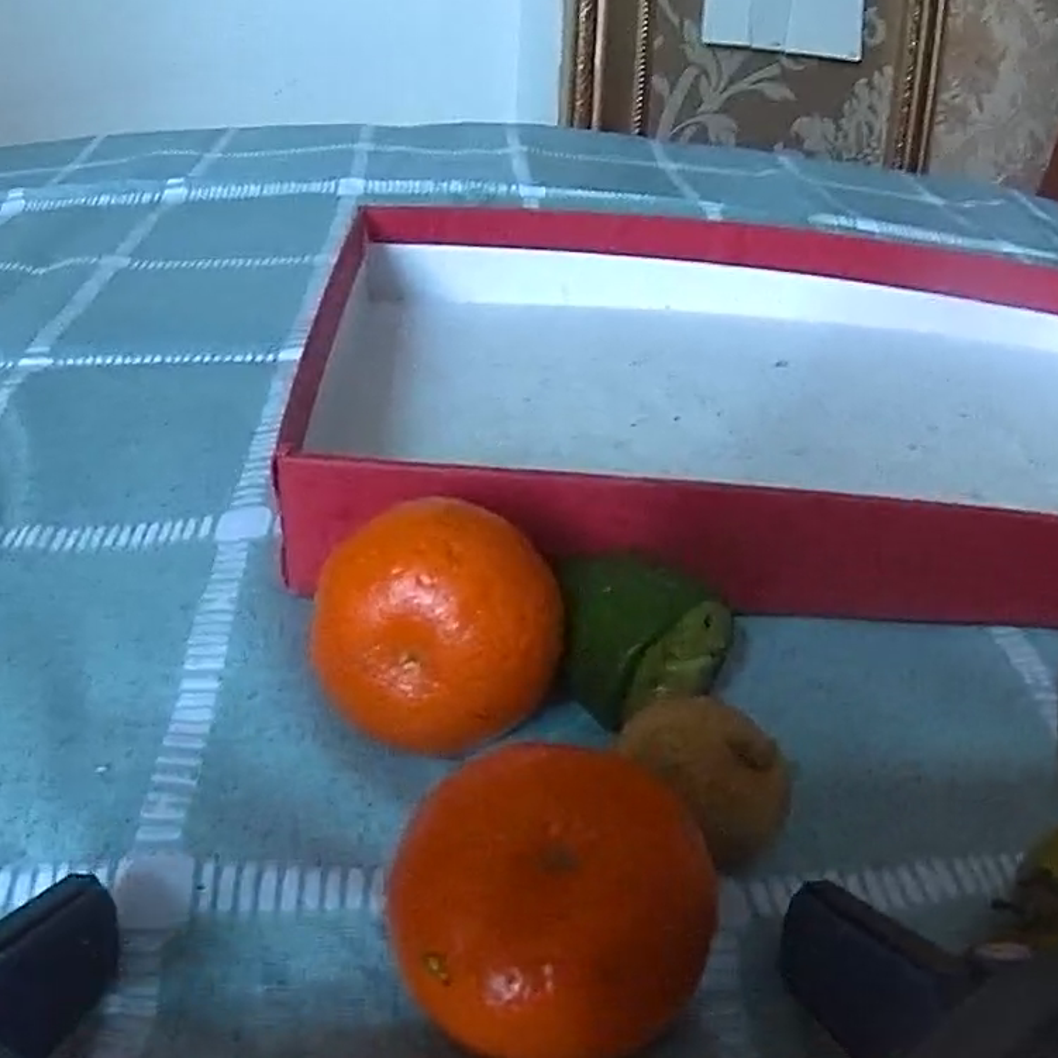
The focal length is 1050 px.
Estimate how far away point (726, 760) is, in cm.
15.8
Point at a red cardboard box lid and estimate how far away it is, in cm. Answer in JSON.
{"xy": [840, 426], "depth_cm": 29.2}
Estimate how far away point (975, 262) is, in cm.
34.7
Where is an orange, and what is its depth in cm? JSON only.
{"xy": [551, 909], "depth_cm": 12.3}
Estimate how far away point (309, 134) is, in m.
0.597
